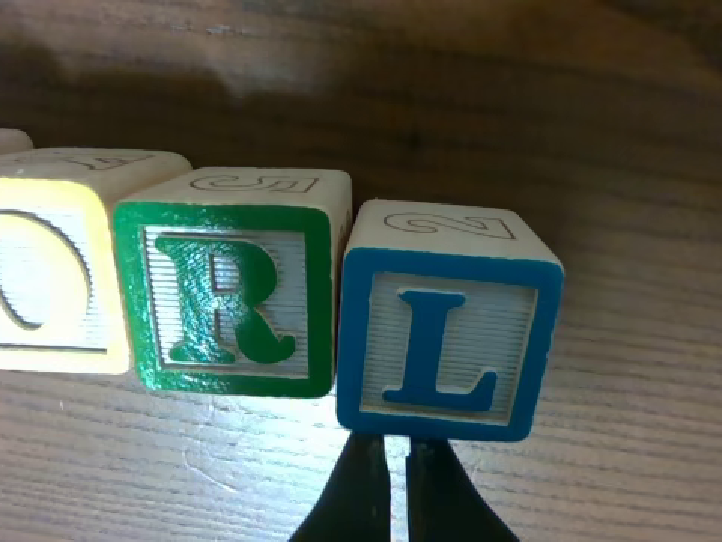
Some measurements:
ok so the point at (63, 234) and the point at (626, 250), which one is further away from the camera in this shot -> the point at (626, 250)
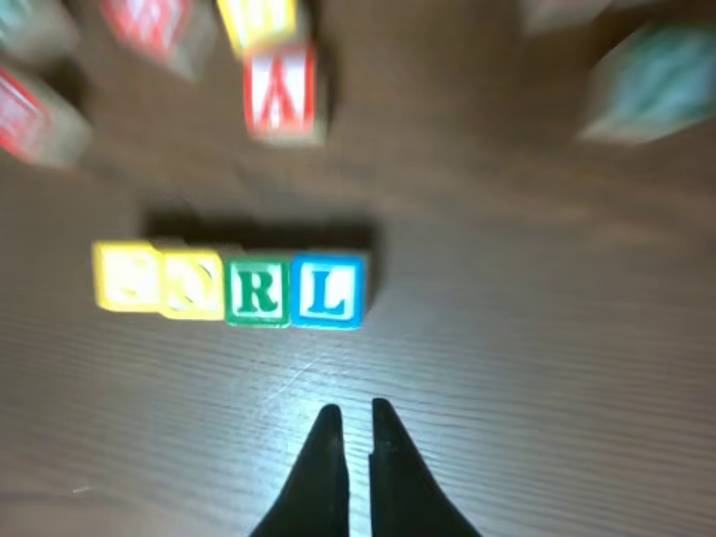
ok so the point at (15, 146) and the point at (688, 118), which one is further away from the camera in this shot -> the point at (15, 146)
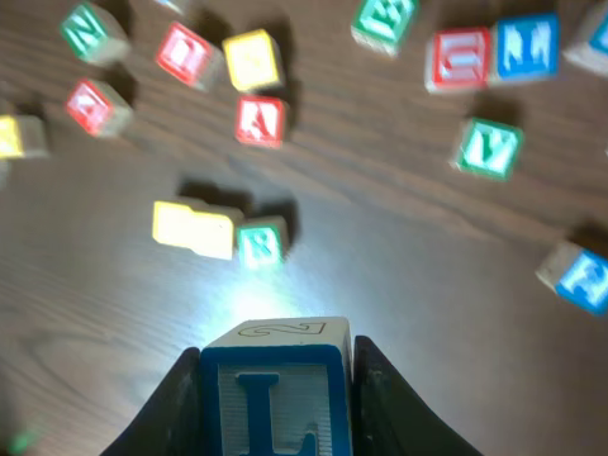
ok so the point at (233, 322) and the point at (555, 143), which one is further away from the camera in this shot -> the point at (233, 322)
